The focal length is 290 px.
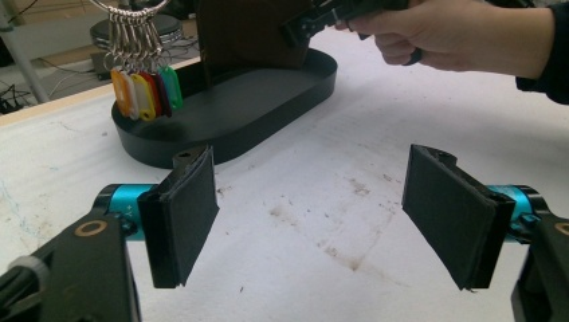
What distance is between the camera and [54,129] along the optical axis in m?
0.305

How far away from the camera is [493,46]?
0.267 metres

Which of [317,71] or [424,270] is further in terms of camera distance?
[317,71]

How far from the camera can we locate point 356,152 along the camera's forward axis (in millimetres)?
288

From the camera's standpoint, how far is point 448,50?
281 millimetres

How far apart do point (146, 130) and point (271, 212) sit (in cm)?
17.0

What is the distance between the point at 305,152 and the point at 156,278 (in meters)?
0.219

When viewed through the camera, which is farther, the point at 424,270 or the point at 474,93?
the point at 474,93

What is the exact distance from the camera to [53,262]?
0.184ft

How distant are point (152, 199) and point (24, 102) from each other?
2.009 meters

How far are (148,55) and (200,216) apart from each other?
9.21 inches

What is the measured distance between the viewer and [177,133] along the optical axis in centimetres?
30.3

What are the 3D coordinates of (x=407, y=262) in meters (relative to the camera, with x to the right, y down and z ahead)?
(0.082, 0.068, 0.194)

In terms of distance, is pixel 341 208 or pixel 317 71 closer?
pixel 341 208

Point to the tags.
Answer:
(144, 86)

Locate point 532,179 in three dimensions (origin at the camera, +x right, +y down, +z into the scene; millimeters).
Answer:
(226, 17, 264)

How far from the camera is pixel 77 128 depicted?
1.010ft

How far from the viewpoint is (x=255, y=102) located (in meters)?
0.362
